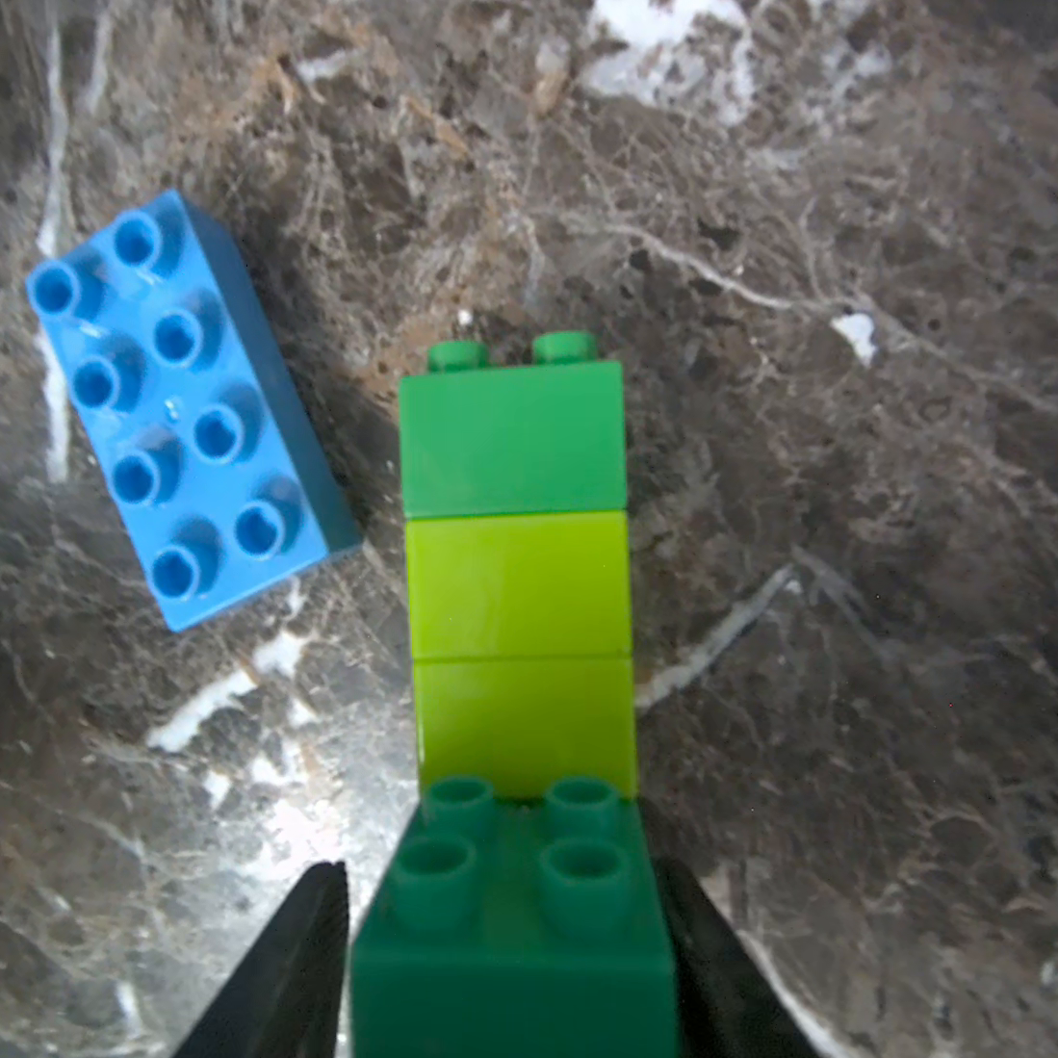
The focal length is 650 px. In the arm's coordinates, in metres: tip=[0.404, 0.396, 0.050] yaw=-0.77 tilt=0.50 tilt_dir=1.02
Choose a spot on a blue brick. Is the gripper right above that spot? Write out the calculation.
Blue brick: at (226, 496)
Going straight down, the gripper lands at: (486, 892)
Error right in the image ≈ -0.046 m
Error up in the image ≈ 0.054 m
Image right, in the arm's axes = (cos(yaw), sin(yaw)) = (cos(-0.77), sin(-0.77)) = (0.718, -0.696)
Image up, in the arm's axes = (-sin(yaw), cos(yaw)) = (0.696, 0.718)
Move = error right × image right + error up × image up = -0.046 × (0.718, -0.696) + 0.054 × (0.696, 0.718) = (0.005, 0.071) m
New position = tip + move = (0.404, 0.396) + (0.005, 0.071) = (0.409, 0.467) m
Length of the move = √(0.005² + 0.071²) = 0.071 m
Lined up (within 0.02 m)? 0.071 ≥ 0.02, so no
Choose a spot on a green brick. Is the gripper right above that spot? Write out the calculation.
Green brick: at (515, 981)
Going straight down, the gripper lands at: (486, 892)
Error right in the image ≈ 0.007 m
Error up in the image ≈ 0.009 m, after correcting for the viewing angle (in raw pixels, the point is below the landing spot)
Image right, in the arm's axes = (cos(yaw), sin(yaw)) = (cos(-0.77), sin(-0.77)) = (0.718, -0.696)
Image up, in the arm's axes = (-sin(yaw), cos(yaw)) = (0.696, 0.718)
Move = error right × image right + error up × image up = 0.007 × (0.718, -0.696) + 0.009 × (0.696, 0.718) = (0.011, 0.002) m
New position = tip + move = (0.404, 0.396) + (0.011, 0.002) = (0.415, 0.398) m
Length of the move = √(0.011² + 0.002²) = 0.011 m
Lined up (within 0.02 m)? 0.011 < 0.02, so yes
